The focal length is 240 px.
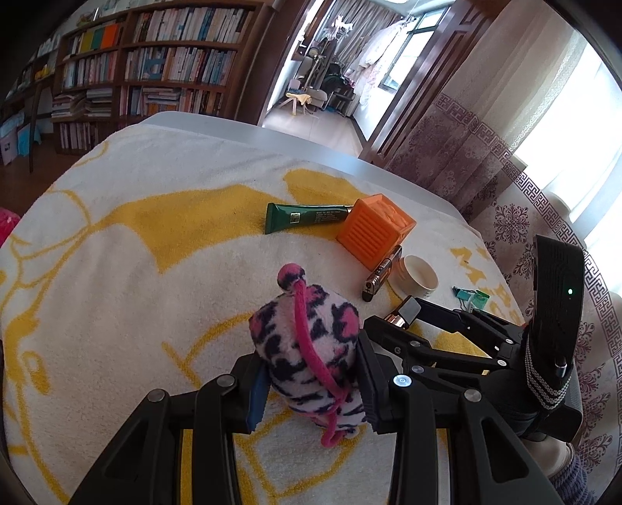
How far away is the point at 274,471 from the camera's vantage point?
96 millimetres

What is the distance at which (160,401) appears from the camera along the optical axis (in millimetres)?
60

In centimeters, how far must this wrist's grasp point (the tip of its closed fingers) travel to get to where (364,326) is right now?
5.8

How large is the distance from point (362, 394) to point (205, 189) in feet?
0.752

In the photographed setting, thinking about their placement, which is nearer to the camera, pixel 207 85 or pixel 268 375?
pixel 268 375

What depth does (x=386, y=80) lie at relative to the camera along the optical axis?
2.314 m

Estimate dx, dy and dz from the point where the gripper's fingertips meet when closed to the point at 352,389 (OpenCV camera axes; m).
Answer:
(0.017, 0.016, -0.035)

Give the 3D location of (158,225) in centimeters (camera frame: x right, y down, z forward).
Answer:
(-13.0, -4.0, 16.6)

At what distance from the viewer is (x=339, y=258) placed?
22.8 centimetres

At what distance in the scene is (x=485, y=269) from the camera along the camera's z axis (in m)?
0.381

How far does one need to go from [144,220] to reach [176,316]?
0.322ft

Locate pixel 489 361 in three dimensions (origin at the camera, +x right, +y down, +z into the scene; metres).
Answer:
(0.105, 0.053, 0.109)

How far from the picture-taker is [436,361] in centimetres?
12.1

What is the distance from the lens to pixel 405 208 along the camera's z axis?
382 millimetres

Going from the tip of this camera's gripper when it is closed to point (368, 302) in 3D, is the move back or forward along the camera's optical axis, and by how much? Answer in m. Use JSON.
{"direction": "forward", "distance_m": 0.076}

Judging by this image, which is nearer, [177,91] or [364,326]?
[364,326]

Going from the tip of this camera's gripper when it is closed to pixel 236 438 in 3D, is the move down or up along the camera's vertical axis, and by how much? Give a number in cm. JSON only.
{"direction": "down", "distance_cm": 5.3}

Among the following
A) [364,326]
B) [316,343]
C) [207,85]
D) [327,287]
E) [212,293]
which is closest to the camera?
[316,343]

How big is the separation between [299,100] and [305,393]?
11.507 feet

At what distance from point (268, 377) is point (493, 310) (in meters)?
0.364

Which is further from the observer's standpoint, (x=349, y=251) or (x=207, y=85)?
(x=207, y=85)

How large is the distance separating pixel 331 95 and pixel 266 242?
4306 mm

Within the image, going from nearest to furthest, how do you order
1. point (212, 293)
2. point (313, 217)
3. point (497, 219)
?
point (212, 293), point (313, 217), point (497, 219)

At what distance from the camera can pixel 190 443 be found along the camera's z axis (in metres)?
0.092

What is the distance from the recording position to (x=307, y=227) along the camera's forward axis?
239 millimetres

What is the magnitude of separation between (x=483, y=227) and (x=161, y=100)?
1.617 metres

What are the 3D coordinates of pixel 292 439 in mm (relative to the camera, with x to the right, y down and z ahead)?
(-12, 94, 112)
